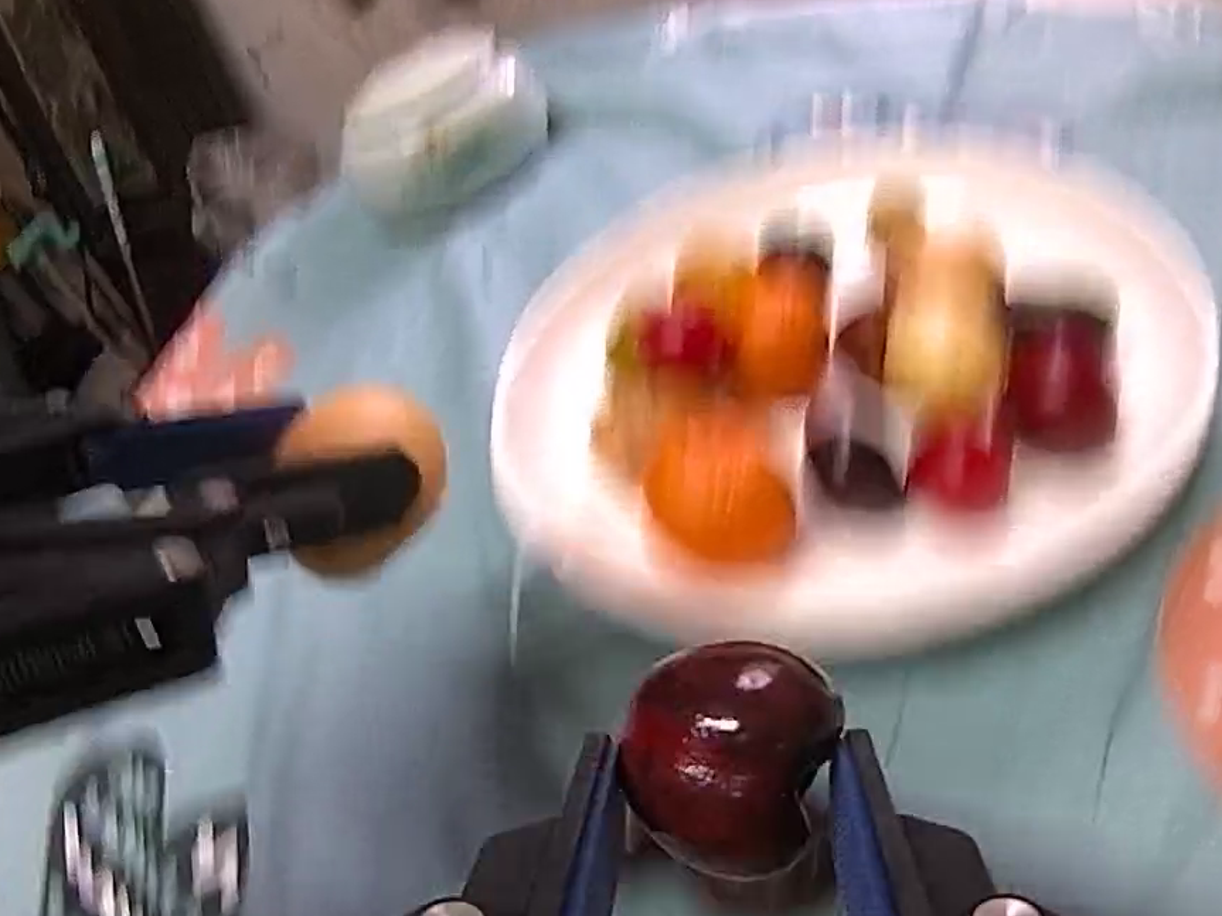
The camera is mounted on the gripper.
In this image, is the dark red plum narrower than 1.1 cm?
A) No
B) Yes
A) No
